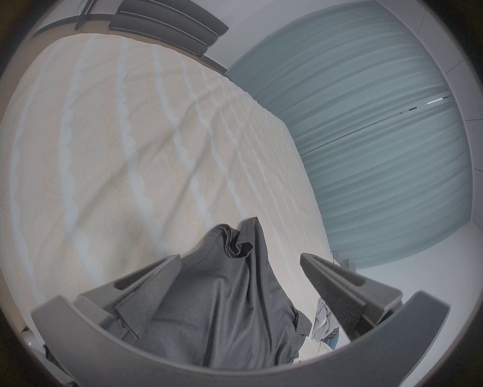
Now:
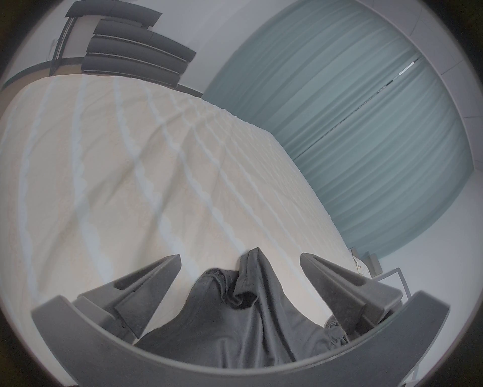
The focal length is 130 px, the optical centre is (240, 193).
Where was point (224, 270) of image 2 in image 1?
[230, 227]
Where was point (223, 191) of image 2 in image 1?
[237, 168]
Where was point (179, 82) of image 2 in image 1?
[206, 54]
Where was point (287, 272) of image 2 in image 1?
[274, 246]
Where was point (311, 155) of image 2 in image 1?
[318, 154]
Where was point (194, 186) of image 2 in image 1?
[217, 159]
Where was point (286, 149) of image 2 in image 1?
[296, 142]
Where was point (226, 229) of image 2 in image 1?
[235, 198]
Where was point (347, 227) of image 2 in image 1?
[334, 231]
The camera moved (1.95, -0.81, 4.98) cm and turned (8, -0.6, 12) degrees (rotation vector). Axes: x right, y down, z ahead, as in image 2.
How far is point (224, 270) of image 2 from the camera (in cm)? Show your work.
Same point in image 1: (230, 227)
Lens distortion: too large to triangulate
Estimated depth ≈ 14.1 cm
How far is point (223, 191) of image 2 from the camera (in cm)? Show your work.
Same point in image 1: (237, 168)
Lens distortion: small
Without the rotation = (237, 168) rotated by (-8, 0.6, -12) degrees = (235, 187)
Parallax in x = 235 − 223 = 12 px
Pixels from centre = 235 − 240 = -5 px
Depth = (focal length × move right − pixels from centre × move ahead) ÷ parallax = (130 × 1.95 − (-5) × 4.98) ÷ 12 = (253.5 − (-24.9)) ÷ 12 = 278.4 ÷ 12 = 23.2 cm
